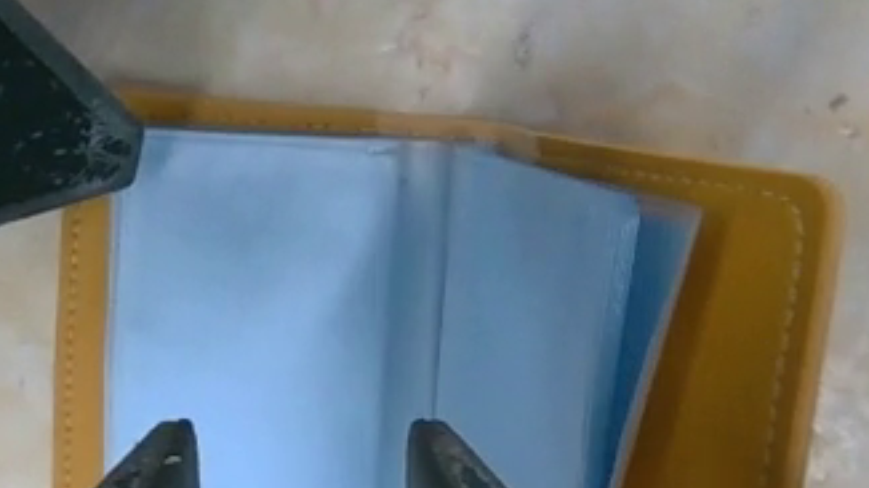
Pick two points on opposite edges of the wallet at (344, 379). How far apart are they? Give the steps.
Physical size ≈ 13.9 cm
Opposite edges: (57, 356), (809, 418)
Size in the image = √((809 - 57)² + (418 - 356)²) = 755 px
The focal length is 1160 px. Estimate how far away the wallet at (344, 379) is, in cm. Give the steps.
Depth = focal length × physical size / size in the image = 1160 × 13.9 / 755 = 21.4 cm
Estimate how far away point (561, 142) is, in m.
0.205
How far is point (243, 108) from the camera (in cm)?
21.4
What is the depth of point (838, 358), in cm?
20.2
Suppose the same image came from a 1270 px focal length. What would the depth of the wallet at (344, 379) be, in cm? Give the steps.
Depth = focal length × physical size / size in the image = 1270 × 13.9 / 755 = 23.4 cm
